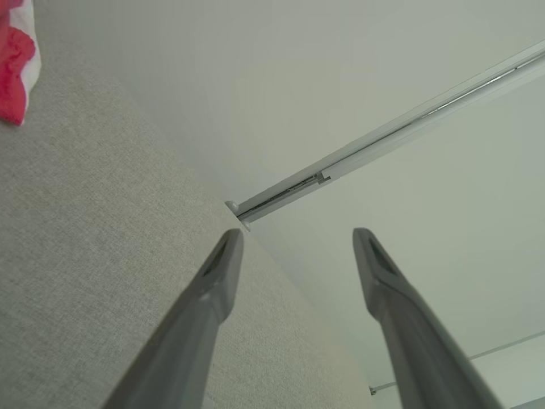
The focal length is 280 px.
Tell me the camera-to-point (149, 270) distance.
Point (149, 270) sits about 0.24 meters away.
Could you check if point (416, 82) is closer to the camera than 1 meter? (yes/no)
Yes
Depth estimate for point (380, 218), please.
Maybe 0.76 meters.
